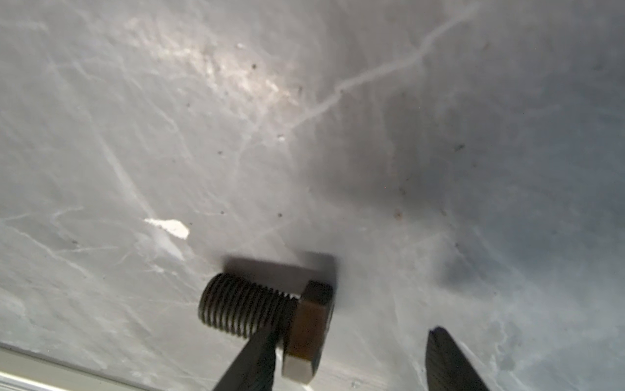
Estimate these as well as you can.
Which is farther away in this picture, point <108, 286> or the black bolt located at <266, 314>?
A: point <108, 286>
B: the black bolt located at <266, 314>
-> A: point <108, 286>
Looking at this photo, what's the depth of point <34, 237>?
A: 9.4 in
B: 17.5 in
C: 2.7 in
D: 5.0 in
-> D: 5.0 in
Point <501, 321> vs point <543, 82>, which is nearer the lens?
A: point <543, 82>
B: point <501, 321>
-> A: point <543, 82>
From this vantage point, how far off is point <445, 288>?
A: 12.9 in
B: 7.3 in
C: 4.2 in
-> C: 4.2 in
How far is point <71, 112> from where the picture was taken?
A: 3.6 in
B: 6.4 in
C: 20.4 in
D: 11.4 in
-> A: 3.6 in
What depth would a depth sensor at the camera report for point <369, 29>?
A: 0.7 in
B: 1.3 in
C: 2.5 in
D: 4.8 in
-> C: 2.5 in
